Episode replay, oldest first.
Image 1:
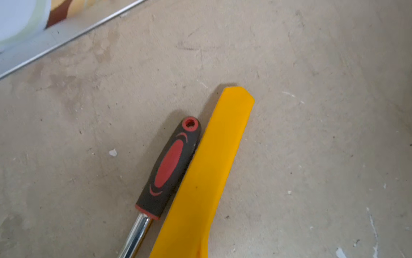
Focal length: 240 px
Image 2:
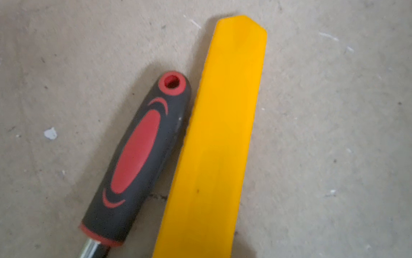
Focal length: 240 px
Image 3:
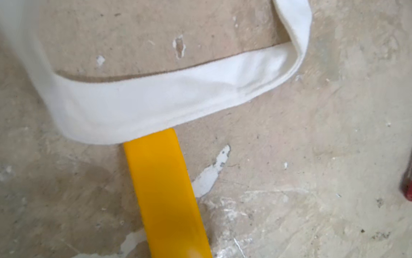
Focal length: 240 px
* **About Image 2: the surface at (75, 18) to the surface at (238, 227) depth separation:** 0.8 inches
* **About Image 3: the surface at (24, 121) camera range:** 3.8 inches
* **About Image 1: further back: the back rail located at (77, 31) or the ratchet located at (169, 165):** the back rail
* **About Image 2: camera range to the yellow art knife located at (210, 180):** 3.5 inches
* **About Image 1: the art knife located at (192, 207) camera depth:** 5.8 inches
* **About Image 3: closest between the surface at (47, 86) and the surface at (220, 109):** the surface at (47, 86)
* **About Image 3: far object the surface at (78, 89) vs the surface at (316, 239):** the surface at (316, 239)
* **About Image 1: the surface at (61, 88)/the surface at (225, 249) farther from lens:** the surface at (61, 88)
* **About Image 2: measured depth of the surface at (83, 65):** 4.5 inches
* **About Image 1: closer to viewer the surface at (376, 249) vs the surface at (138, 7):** the surface at (376, 249)
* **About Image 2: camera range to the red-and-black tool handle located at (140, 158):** 3.4 inches
